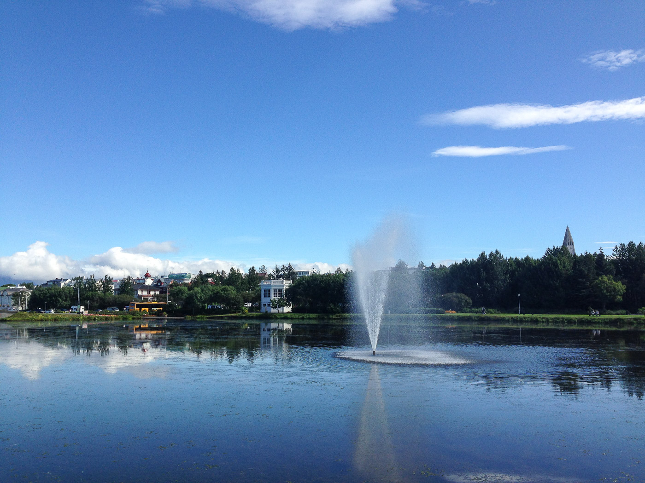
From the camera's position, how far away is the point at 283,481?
37.6 feet

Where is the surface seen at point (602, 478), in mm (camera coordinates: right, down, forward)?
(6712, 5686, 11523)

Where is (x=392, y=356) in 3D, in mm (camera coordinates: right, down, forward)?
(4881, 8070, 33656)

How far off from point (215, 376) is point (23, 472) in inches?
551

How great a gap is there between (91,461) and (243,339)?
125 ft

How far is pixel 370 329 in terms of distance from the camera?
38781 millimetres

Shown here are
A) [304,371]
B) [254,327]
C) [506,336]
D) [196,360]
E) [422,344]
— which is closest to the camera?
[304,371]

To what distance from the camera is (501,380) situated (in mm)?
24500

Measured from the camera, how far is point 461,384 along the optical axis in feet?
75.7

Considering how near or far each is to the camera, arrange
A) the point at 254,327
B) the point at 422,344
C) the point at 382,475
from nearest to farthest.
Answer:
the point at 382,475 → the point at 422,344 → the point at 254,327

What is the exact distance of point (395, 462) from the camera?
12.8 m

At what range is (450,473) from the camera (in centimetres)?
1192

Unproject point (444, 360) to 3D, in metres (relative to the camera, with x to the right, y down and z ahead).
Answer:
(7.91, 7.76, 31.25)

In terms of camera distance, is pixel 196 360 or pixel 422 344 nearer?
pixel 196 360

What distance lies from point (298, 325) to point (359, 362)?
146 feet

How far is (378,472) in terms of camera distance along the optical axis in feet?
39.4

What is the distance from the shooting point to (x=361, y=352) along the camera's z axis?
120ft

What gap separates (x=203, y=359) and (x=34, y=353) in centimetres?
1404

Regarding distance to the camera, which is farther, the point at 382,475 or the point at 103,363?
the point at 103,363

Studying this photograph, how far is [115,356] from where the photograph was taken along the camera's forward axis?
35438 millimetres

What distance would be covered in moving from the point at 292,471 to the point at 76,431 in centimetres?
814

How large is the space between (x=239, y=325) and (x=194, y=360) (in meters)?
47.0

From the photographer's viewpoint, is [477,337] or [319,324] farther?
[319,324]
